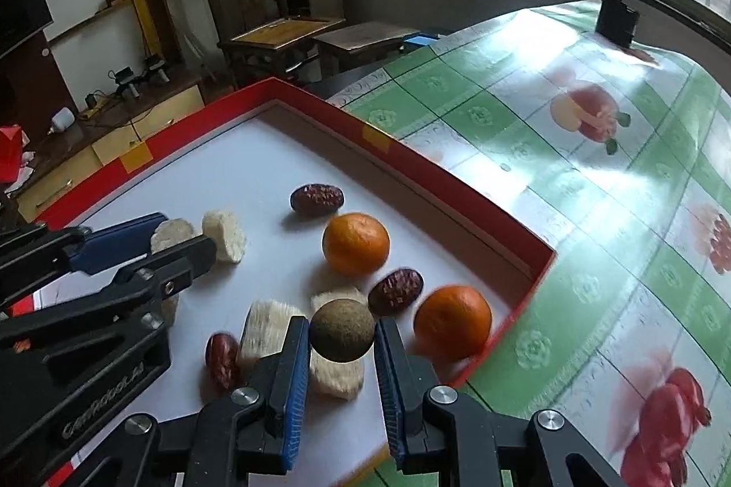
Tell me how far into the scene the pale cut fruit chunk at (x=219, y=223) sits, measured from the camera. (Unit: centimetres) 17.4 cm
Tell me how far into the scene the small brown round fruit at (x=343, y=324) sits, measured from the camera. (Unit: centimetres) 11.5 cm
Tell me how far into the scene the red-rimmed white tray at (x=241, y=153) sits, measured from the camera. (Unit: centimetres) 26.0 cm
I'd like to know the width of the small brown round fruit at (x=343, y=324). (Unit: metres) 0.021 m
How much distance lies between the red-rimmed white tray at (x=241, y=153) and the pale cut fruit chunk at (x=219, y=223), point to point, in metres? 0.105 m
